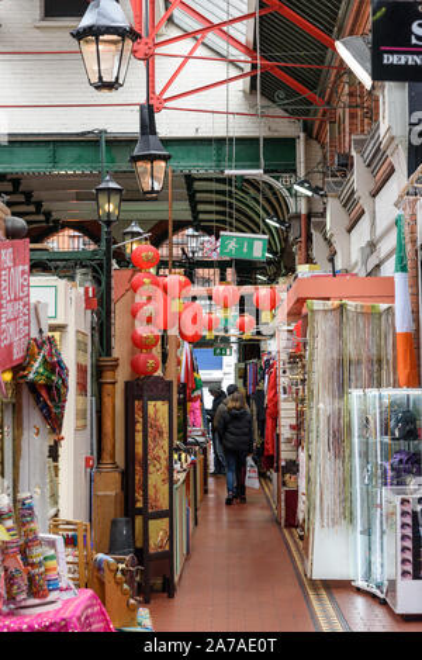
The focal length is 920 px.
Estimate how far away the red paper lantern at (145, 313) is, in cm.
928.1
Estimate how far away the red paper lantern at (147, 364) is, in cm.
914.1
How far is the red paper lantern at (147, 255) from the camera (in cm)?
966.4
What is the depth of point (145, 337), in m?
9.23
